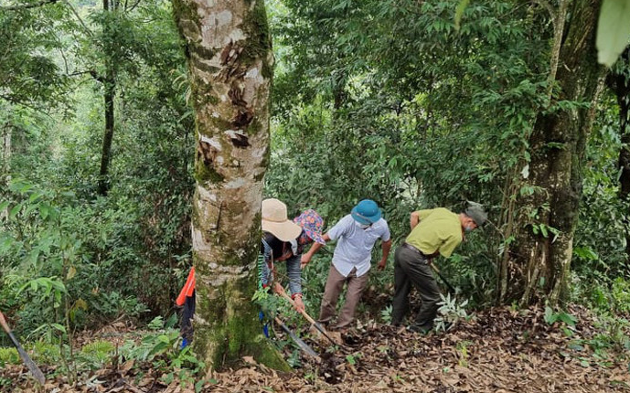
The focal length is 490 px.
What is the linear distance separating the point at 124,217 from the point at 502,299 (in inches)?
206

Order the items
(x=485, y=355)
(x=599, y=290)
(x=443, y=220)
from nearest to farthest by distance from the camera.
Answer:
(x=485, y=355)
(x=443, y=220)
(x=599, y=290)

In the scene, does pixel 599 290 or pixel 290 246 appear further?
pixel 599 290

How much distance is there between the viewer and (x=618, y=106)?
24.0 ft

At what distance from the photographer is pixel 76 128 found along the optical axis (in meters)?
10.6

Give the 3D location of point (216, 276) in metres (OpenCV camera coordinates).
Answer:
(-0.65, 0.52, 3.16)

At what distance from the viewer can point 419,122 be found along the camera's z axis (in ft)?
22.9

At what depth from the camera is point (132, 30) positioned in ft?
27.0

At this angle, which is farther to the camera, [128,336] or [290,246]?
[128,336]

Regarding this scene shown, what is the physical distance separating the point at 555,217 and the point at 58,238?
496cm

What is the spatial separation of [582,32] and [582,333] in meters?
3.01

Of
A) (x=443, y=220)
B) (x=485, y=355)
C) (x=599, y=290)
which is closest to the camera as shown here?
(x=485, y=355)

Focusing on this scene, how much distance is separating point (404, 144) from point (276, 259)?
282cm

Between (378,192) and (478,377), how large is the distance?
3.48 m

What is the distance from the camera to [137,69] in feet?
27.0

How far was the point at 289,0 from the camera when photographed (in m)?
9.48

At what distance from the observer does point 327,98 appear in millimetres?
7895

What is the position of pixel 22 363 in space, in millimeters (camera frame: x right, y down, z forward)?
(-2570, 1470, 4072)

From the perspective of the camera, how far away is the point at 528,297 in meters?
5.68

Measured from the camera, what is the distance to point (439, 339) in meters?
5.08

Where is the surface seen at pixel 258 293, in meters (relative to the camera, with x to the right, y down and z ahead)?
(-0.38, 0.64, 3.23)

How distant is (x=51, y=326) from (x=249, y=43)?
2383 millimetres

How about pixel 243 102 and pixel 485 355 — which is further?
pixel 485 355
